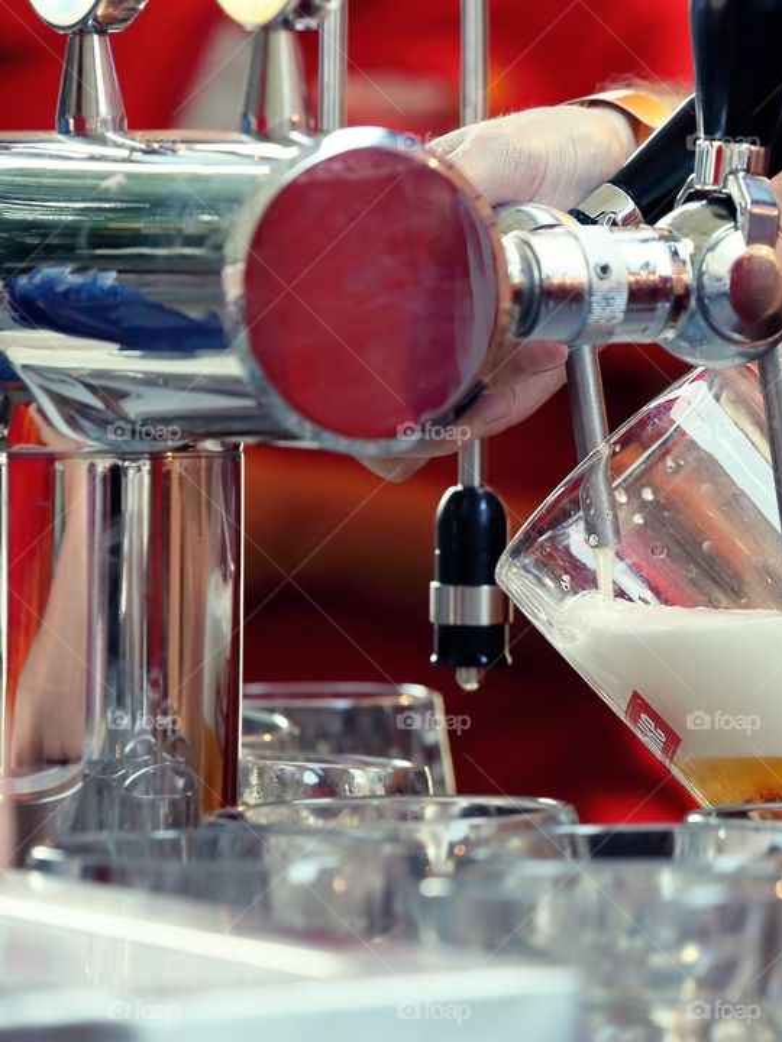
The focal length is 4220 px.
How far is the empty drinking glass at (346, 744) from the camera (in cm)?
139.2
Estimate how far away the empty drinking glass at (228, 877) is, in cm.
94.7
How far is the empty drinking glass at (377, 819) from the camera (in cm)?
99.8
